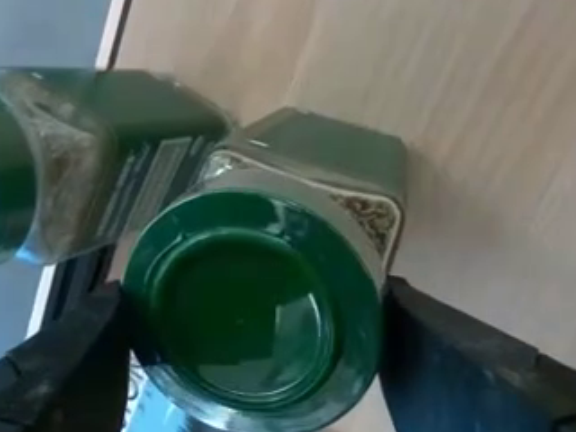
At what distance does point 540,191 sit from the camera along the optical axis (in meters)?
0.169

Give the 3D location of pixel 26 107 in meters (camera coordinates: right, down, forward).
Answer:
(-0.060, -0.025, 0.126)

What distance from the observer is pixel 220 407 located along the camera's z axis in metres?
0.096

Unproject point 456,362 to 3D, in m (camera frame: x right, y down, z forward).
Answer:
(0.021, 0.019, 0.078)

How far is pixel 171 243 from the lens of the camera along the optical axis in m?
0.091

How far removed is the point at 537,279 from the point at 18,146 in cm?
14.3

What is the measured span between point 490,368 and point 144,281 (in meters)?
0.052

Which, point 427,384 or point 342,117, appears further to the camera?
point 342,117

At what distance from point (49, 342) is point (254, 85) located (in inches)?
5.38

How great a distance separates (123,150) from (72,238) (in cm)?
2.6

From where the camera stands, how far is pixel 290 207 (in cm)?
8.8

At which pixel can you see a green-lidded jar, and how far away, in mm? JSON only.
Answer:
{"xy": [252, 308], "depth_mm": 91}

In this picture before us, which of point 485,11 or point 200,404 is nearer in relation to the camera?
point 200,404

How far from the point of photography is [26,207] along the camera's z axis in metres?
0.120

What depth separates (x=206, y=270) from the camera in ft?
0.298

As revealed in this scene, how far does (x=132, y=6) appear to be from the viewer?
205 mm

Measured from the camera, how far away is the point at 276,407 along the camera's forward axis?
0.310 ft

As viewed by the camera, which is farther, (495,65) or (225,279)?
(495,65)
